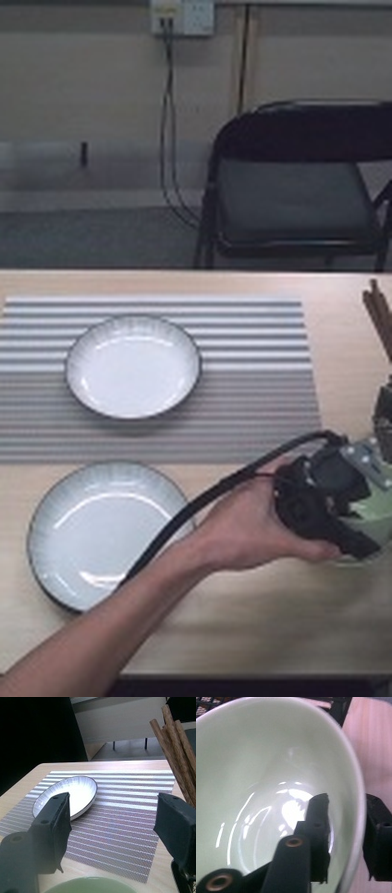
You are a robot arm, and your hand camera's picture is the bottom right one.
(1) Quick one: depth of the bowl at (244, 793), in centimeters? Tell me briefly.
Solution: The bowl at (244, 793) sits 17.8cm from the camera.
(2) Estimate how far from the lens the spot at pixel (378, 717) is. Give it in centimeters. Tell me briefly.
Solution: The depth of the spot at pixel (378, 717) is 26.6cm.
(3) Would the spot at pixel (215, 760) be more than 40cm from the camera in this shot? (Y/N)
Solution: N
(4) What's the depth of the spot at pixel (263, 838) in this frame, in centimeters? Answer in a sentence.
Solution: From the look of it, the spot at pixel (263, 838) is 17.6cm from the camera.
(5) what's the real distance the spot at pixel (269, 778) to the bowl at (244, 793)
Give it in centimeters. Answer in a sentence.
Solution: As the crow flies, the spot at pixel (269, 778) to the bowl at (244, 793) is 2.4cm.
